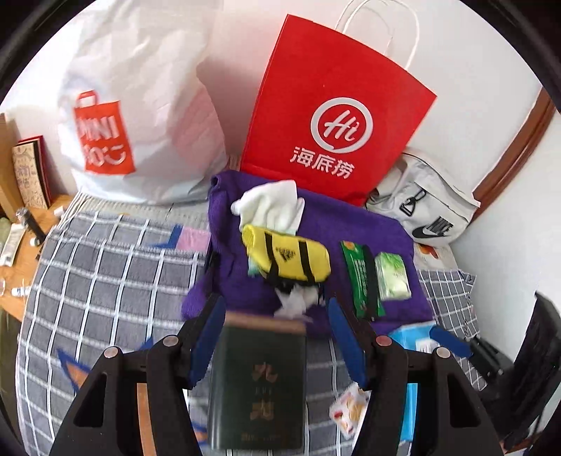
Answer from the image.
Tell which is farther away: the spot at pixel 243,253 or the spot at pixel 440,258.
spot at pixel 440,258
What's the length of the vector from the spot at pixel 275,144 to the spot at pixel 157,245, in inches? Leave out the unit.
8
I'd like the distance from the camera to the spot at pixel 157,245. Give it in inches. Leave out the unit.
9
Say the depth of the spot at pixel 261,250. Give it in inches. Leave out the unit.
9
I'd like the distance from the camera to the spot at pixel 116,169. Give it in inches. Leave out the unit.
7
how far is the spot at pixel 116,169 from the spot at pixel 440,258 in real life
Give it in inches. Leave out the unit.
27
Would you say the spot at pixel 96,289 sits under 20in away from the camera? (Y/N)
Y
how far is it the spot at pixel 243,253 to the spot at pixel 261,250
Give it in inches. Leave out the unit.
2
